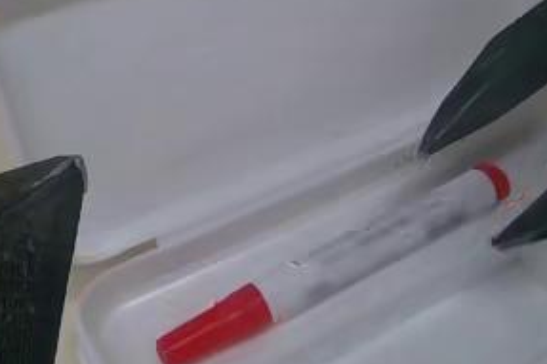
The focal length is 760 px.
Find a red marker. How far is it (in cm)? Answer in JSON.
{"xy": [305, 281], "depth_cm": 26.1}
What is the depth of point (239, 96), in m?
0.25
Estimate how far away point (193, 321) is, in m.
0.24
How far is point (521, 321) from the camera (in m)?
0.25
